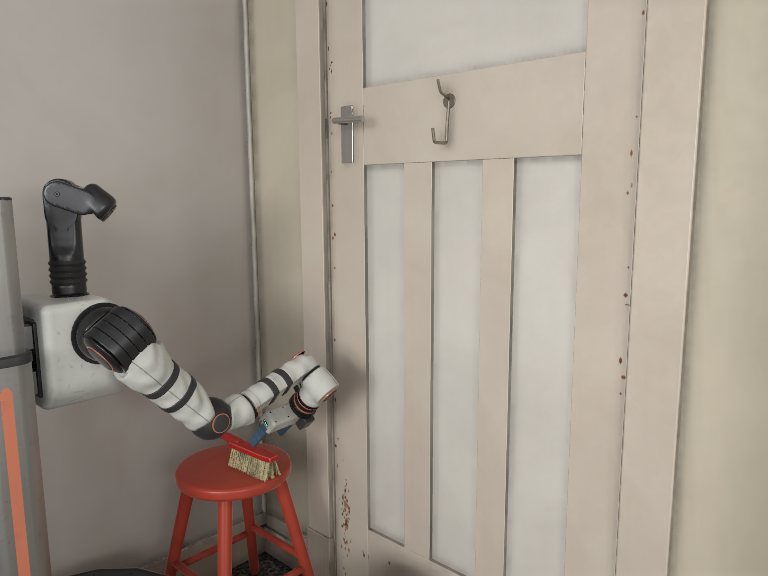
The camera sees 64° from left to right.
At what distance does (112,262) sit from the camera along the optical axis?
1.56m

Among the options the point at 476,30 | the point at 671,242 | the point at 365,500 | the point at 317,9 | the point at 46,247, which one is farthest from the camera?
the point at 365,500

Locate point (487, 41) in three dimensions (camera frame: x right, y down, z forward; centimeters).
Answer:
(21.1, -50.3, 126.1)

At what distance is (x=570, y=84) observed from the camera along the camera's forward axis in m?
1.14

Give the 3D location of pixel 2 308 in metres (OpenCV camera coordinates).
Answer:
(-0.629, 0.034, 1.019)

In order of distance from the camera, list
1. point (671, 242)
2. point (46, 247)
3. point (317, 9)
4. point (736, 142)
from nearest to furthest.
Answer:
point (736, 142)
point (671, 242)
point (46, 247)
point (317, 9)

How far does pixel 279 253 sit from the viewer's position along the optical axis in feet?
5.88

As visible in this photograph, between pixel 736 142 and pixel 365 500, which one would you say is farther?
pixel 365 500

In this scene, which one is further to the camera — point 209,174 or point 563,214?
point 209,174

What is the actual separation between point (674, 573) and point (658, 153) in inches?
29.37

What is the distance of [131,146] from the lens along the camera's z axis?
156.4 cm

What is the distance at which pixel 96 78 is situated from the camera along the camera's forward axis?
1486 mm

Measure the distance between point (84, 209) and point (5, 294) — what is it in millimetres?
219

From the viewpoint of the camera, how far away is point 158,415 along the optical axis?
1693mm

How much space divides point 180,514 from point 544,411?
0.98 meters

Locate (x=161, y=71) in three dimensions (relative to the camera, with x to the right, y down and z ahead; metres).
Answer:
(-0.576, -0.561, 1.602)

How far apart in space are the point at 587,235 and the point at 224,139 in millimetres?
1078

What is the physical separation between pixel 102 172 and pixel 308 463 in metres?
0.96

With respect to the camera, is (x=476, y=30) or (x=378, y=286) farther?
(x=378, y=286)

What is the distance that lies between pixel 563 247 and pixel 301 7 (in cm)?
93.0

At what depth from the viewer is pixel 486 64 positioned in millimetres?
1269

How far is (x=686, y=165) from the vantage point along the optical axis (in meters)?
1.00

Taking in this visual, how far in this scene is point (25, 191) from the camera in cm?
139.8
